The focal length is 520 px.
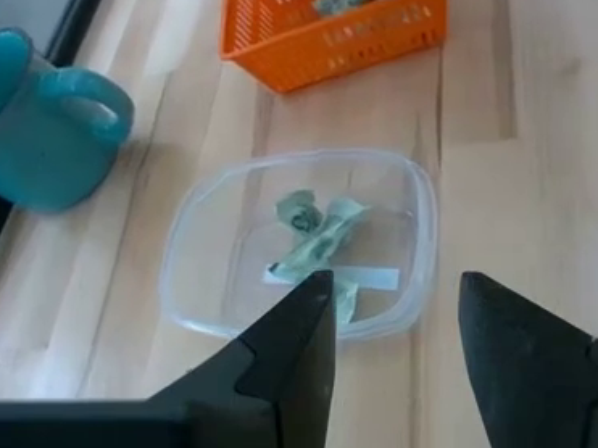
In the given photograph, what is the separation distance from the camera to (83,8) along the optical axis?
0.54 m

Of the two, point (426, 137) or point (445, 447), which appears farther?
point (426, 137)

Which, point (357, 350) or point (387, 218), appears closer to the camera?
point (357, 350)

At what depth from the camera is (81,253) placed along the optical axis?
395 mm

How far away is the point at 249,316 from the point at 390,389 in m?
0.10

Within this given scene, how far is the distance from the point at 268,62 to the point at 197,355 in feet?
0.61

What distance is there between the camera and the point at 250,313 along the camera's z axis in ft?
1.01

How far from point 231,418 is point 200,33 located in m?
0.45

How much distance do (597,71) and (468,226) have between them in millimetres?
116

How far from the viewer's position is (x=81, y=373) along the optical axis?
13.60 inches

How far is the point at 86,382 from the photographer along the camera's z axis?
34.1cm

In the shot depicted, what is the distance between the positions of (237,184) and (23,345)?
18.5 centimetres

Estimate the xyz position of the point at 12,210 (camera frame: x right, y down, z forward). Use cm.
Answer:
(-23.5, -1.2, 45.5)

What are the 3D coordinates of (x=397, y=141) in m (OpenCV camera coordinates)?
(0.061, -0.051, 0.315)

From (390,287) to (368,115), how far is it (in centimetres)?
11.9

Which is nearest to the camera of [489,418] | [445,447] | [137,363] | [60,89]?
[489,418]

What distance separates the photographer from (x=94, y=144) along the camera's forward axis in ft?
1.30

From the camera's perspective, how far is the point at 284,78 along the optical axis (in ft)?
1.16

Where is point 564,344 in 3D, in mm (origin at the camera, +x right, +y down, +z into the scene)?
(37, 17, 70)

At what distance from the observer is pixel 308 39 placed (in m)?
0.32

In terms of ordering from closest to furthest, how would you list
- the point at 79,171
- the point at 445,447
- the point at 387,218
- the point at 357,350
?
1. the point at 445,447
2. the point at 357,350
3. the point at 387,218
4. the point at 79,171

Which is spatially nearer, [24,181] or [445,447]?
[445,447]

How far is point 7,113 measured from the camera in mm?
347
